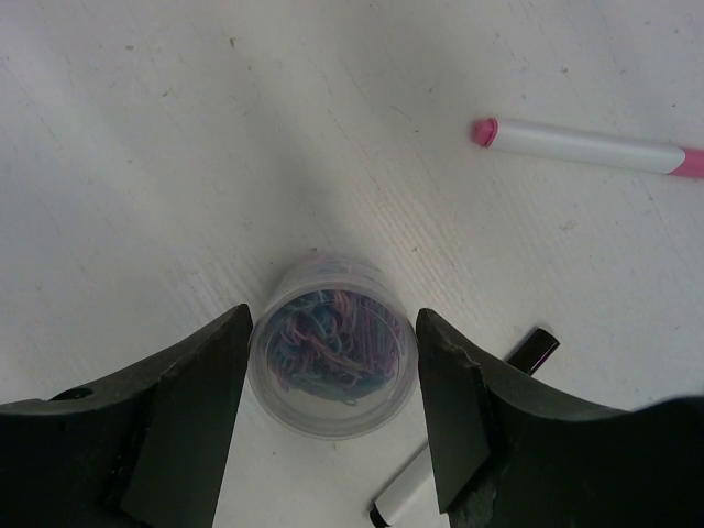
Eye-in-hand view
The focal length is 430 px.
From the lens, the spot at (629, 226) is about 8 inches away.
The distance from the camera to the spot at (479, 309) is 8 inches.
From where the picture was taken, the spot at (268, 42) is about 7 inches away.
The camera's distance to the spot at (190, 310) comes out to 8 inches.
